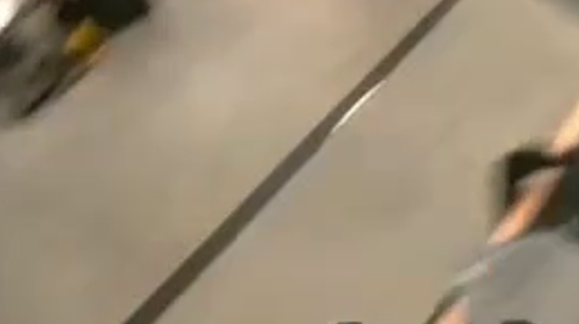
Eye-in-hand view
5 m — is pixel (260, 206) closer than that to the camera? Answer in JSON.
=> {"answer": true}
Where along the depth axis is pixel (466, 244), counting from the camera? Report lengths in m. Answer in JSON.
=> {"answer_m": 1.713}
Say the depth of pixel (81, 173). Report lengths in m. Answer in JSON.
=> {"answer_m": 2.453}
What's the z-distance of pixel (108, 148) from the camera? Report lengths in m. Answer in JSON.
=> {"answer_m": 2.520}
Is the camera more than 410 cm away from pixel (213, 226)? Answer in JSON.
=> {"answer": false}
